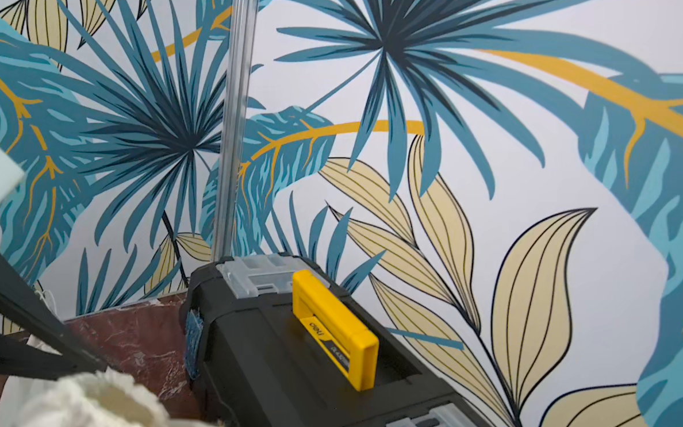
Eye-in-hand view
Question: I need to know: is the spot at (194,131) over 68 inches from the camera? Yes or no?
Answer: no

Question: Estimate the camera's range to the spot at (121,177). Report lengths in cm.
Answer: 63.5 centimeters

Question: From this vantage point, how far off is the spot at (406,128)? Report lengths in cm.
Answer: 56.7 centimeters

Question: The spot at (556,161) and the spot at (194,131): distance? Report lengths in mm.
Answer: 571 millimeters

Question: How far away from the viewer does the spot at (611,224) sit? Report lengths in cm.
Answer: 44.4 centimeters

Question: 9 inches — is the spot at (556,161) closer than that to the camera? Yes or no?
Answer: no

